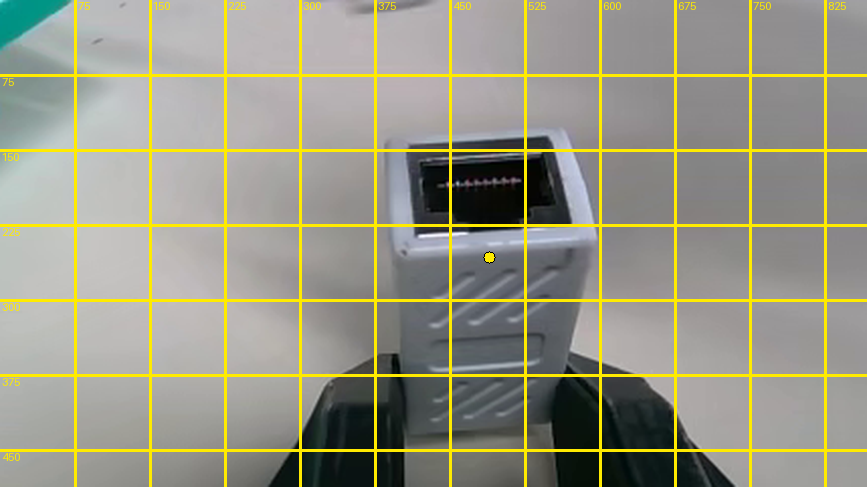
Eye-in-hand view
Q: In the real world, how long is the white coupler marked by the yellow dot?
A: Approximately 37 millimetres.
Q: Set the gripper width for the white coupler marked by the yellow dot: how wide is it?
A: Roughly 20 millimetres.
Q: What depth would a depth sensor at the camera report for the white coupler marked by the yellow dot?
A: It's about 82 millimetres away.
